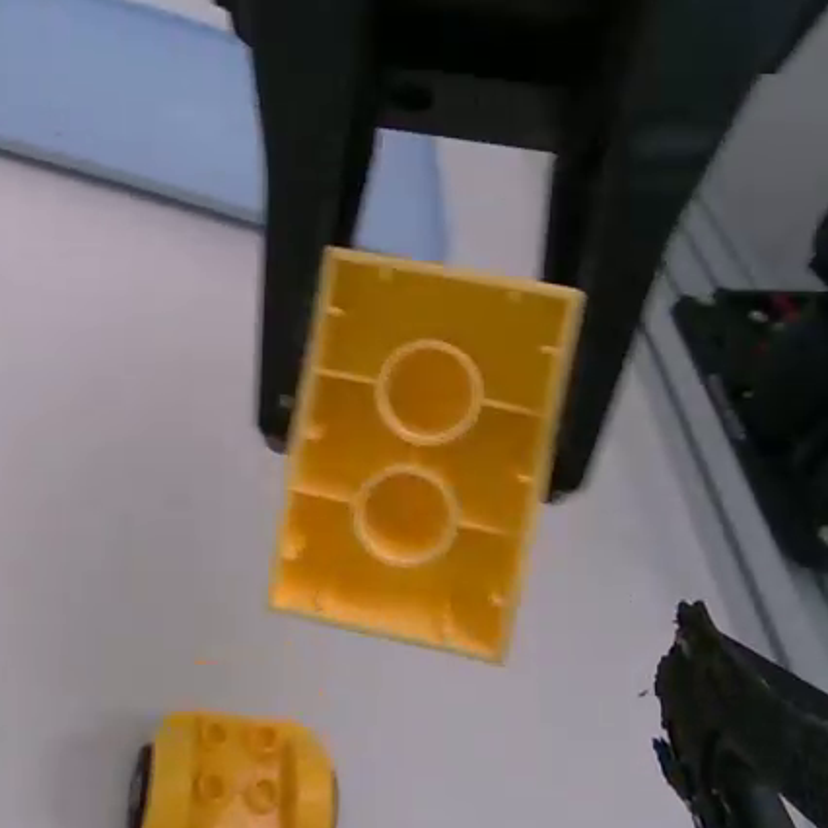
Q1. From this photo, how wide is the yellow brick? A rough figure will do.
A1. Something like 32 millimetres.

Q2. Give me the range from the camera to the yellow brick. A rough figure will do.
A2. Roughly 98 millimetres.

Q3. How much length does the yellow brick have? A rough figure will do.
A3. Around 46 millimetres, longest side.

